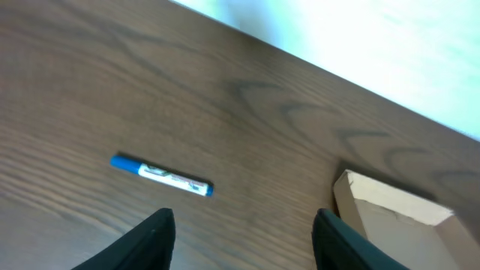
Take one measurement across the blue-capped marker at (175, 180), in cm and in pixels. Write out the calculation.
Physical size ≈ 14.0 cm
Endpoints: (111, 159), (212, 192)
Apparent size = √((212 - 111)² + (192 - 159)²) = 106 px
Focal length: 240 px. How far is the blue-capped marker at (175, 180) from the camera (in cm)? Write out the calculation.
Depth = focal length × physical size / apparent size = 240 × 14.0 / 106 = 31.7 cm
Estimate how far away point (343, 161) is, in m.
0.404
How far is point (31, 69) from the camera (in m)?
0.329
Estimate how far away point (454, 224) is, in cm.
37.7
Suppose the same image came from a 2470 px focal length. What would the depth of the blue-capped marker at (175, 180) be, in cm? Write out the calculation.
Depth = focal length × physical size / apparent size = 2470 × 14.0 / 106 = 326.2 cm
